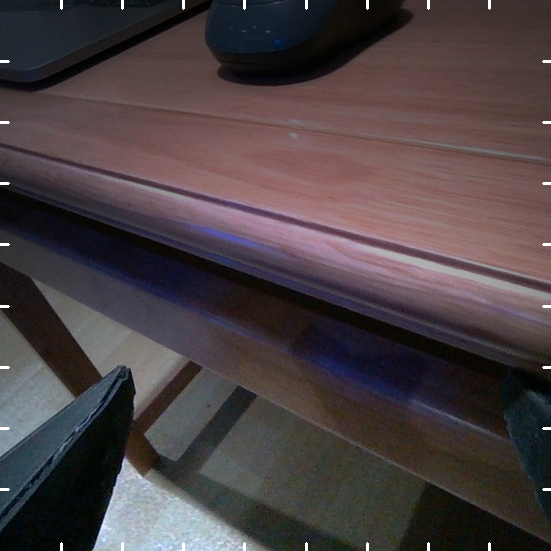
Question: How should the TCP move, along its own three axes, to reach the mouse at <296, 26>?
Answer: 0.1 centimeters to the left / 6.7 centimeters up / 11.9 centimeters forward

